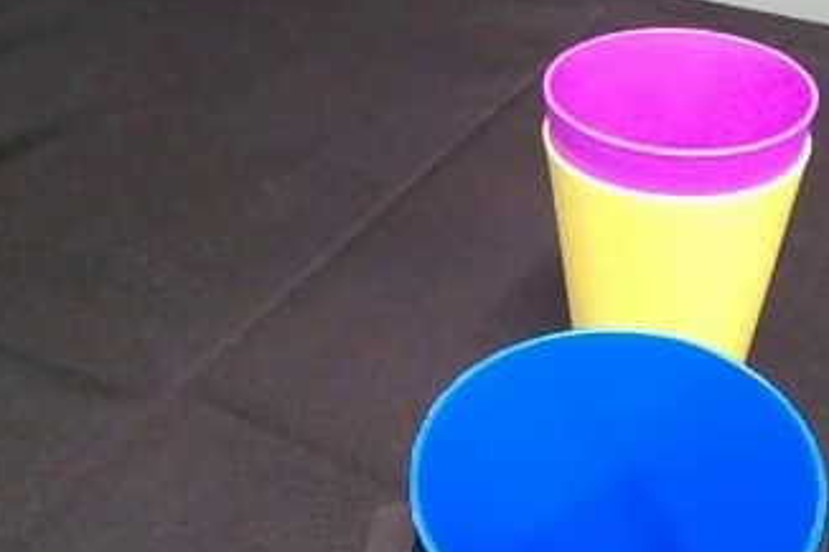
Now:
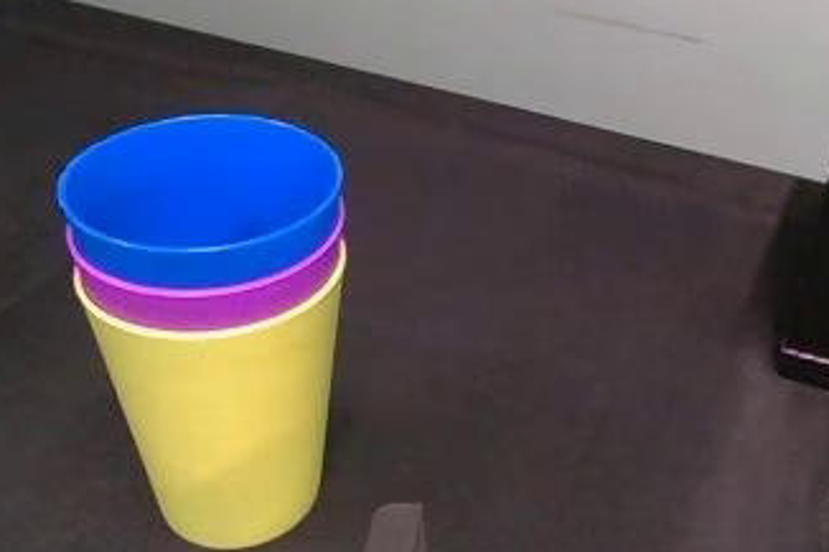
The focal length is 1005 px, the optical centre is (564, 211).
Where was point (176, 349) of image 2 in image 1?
[671, 215]
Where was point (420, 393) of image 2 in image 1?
[811, 294]
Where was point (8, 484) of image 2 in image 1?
[432, 367]
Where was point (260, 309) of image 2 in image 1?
[754, 175]
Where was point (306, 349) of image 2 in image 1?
[777, 225]
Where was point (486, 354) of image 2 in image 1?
out of view
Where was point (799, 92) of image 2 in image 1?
out of view
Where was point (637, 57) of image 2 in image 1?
out of view
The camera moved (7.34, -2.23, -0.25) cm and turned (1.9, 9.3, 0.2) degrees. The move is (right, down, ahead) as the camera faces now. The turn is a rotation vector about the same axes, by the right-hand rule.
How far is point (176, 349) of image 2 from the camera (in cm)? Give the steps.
Same point in image 1: (671, 215)
Lens distortion: small
Without the rotation = (671, 215) rotated by (-1.9, -9.3, -0.2) degrees = (507, 248)
Disparity in x = 507 − 176 = 331 px
Pixels from centre = 507 − 564 = -57 px
Depth = (focal length × move right − pixels from centre × move ahead) ÷ disparity = (1005 × 7.34 − (-57) × (-0.25)) ÷ 331 = (7376.7 − 14.25) ÷ 331 = 7362.45 ÷ 331 = 22.2 cm
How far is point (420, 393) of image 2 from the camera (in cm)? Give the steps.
Same point in image 1: (811, 294)
Lens distortion: small
Without the rotation = (811, 294) rotated by (-1.9, -9.3, -0.2) degrees = (644, 325)
Disparity in x = 644 − 420 = 224 px
Pixels from centre = 644 − 564 = 80 px
Depth = (focal length × move right − pixels from centre × move ahead) ÷ disparity = (1005 × 7.34 − 80 × (-0.25)) ÷ 224 = (7376.7 − (-20)) ÷ 224 = 7396.7 ÷ 224 = 33.0 cm
